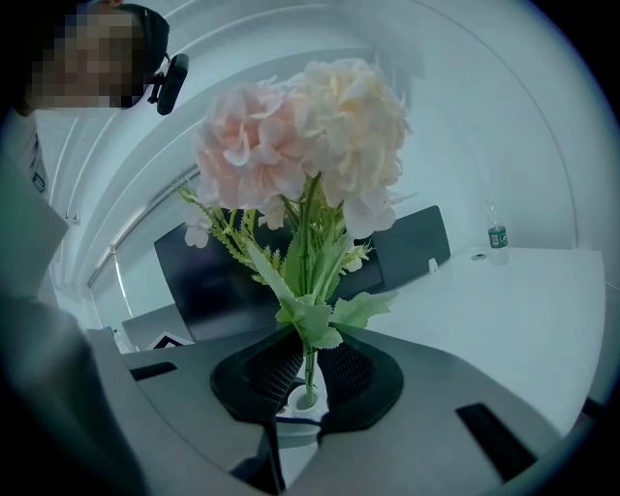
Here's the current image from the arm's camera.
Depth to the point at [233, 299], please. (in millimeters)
339mm
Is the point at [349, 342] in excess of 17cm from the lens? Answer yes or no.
no
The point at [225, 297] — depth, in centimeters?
33.7cm
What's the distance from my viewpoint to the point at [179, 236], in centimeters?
32.1cm
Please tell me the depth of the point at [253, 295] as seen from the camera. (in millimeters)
341mm
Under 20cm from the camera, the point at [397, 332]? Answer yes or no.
no
